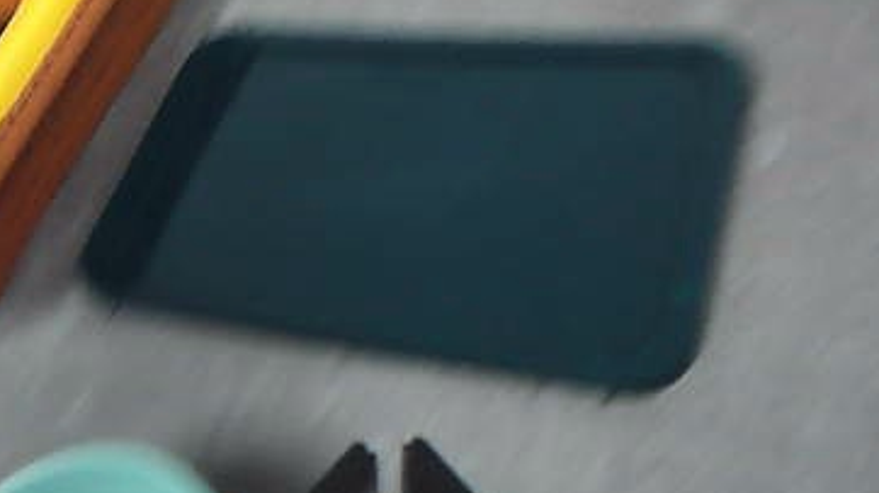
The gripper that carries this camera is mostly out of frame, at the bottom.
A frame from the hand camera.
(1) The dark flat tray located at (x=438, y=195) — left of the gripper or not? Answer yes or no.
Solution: no
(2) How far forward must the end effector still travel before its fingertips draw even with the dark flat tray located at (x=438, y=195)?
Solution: approximately 31.4 centimetres
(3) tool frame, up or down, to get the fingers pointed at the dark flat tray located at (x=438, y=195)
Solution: down
